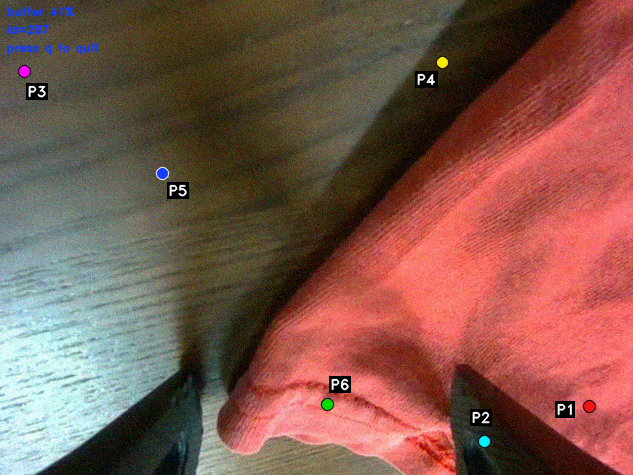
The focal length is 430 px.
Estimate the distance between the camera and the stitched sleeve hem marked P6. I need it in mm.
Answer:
about 96 mm
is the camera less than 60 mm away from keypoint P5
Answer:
no
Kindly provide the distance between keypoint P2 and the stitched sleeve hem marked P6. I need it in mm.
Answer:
about 35 mm
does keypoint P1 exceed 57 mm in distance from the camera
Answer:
yes
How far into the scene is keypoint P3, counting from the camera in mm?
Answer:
about 65 mm
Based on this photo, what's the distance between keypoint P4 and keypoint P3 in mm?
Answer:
about 67 mm
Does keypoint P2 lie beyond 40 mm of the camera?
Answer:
yes
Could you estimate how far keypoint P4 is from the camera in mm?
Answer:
about 74 mm
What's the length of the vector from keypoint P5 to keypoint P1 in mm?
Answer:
about 121 mm
